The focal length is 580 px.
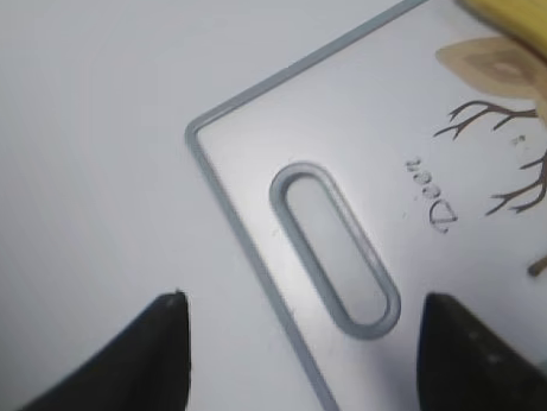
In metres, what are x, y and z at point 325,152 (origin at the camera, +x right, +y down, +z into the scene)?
(0.031, -0.031, 0.344)

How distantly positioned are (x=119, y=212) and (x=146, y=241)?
1.04 inches

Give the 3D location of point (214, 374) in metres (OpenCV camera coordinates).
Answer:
(-0.034, 0.097, 0.343)

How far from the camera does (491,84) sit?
33.2 centimetres

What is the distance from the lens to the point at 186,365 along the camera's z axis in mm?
120

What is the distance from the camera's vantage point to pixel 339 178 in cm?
34.0

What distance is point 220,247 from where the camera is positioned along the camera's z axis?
0.35m

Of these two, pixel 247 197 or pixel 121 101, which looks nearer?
pixel 247 197

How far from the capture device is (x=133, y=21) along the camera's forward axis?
1.260ft

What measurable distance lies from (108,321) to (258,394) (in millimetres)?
100

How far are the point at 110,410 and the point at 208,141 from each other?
0.29 meters

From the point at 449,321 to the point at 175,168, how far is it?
28.1 centimetres

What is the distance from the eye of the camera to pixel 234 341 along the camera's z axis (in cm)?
34.4

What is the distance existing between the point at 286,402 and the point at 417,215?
0.420 feet

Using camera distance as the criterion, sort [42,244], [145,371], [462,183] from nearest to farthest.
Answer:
[145,371] < [462,183] < [42,244]

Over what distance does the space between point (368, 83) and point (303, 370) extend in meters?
0.17

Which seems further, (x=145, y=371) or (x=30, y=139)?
(x=30, y=139)

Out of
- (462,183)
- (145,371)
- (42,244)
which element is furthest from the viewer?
(42,244)

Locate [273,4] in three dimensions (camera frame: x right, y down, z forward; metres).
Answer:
(0.000, -0.129, 0.369)

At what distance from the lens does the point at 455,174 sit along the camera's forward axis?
0.33 m

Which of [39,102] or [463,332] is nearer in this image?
[463,332]

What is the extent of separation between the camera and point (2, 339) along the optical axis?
368mm

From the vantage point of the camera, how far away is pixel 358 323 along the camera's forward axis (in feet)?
1.08
